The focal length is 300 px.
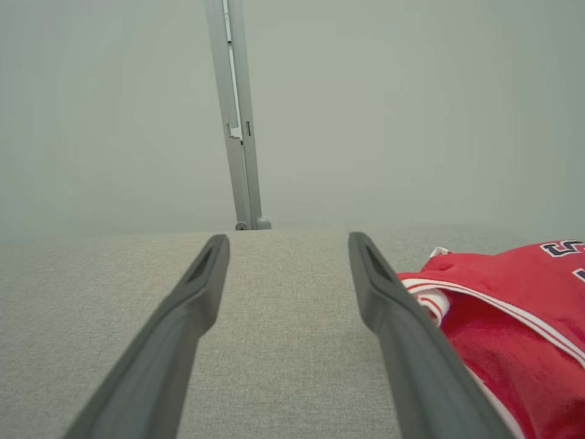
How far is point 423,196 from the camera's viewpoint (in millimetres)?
793

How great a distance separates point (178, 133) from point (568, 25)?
0.887 meters

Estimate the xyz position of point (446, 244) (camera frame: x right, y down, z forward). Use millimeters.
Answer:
(219, 36, 441)

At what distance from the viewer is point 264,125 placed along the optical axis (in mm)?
723

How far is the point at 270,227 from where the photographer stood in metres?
0.840

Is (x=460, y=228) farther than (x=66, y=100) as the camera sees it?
No

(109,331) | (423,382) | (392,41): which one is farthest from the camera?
(392,41)

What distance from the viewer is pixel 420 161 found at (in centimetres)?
75.4

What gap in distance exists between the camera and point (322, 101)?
69.7 cm

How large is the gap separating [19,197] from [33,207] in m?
0.047

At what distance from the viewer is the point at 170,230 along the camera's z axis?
830 millimetres

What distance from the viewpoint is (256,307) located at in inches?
12.65

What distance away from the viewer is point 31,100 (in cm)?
68.1

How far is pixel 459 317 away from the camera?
0.228 m

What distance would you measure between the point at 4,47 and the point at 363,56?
822 millimetres

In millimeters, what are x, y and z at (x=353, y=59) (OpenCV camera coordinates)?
(132, -349, 658)

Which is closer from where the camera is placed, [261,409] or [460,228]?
[261,409]

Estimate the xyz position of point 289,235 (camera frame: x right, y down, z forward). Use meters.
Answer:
(-0.005, 0.025, 0.484)

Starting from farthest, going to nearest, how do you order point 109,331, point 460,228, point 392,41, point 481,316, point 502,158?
point 502,158 → point 392,41 → point 460,228 → point 109,331 → point 481,316

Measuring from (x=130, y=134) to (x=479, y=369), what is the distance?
80.0 cm

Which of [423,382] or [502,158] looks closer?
[423,382]

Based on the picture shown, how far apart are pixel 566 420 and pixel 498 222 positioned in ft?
2.513

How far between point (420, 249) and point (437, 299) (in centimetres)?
22.8
